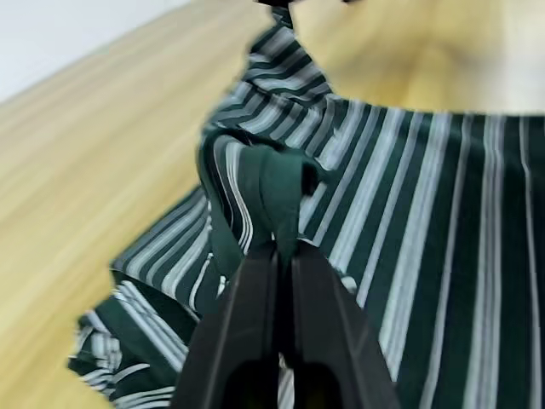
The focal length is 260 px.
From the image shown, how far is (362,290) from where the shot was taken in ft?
0.471

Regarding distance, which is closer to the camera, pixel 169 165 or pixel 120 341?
pixel 120 341

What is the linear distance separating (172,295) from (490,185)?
218 millimetres

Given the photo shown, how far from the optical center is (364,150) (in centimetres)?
21.7

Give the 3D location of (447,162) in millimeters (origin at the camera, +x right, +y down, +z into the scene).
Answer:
(126, -43, 190)

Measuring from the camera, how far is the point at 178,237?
202 mm

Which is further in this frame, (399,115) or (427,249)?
(399,115)

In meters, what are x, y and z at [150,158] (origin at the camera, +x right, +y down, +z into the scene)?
(-0.143, -0.071, 0.293)

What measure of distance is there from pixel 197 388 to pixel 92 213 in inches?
10.33

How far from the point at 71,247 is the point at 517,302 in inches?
12.35

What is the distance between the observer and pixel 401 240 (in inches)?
6.25

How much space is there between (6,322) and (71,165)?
0.208 metres

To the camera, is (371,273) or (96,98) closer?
(371,273)

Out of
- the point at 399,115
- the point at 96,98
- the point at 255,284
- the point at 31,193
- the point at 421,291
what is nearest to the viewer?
the point at 255,284

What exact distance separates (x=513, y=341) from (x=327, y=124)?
0.196 m

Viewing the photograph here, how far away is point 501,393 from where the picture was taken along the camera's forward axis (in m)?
0.105

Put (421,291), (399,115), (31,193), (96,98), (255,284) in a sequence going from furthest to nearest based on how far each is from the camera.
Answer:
(96,98), (31,193), (399,115), (421,291), (255,284)

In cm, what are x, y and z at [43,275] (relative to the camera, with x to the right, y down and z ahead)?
(-19.1, 4.5, 21.0)

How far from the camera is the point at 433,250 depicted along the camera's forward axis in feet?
0.495

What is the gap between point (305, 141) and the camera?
0.225 m

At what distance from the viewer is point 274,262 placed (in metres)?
0.074

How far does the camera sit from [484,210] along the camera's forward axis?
160 millimetres

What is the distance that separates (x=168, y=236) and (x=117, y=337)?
78 mm
